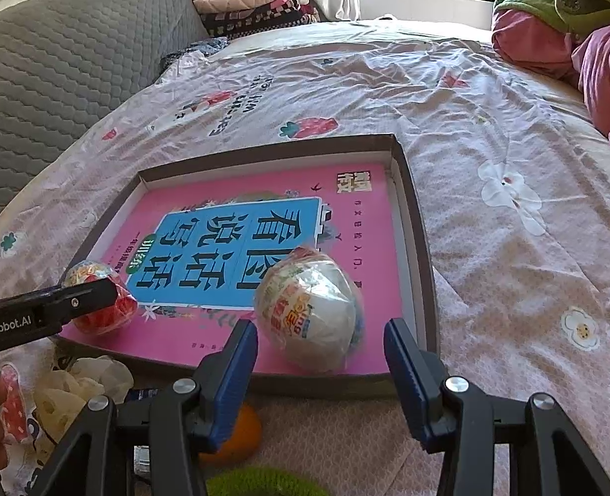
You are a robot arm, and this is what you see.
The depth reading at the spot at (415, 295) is 6.8 in.
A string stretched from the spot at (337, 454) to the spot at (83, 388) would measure 5.0 in.
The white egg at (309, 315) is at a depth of 4.8 in.
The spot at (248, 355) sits 3.9 in from the camera.
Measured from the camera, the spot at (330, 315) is 4.7 in away.
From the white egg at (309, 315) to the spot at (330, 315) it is 0.3 in.
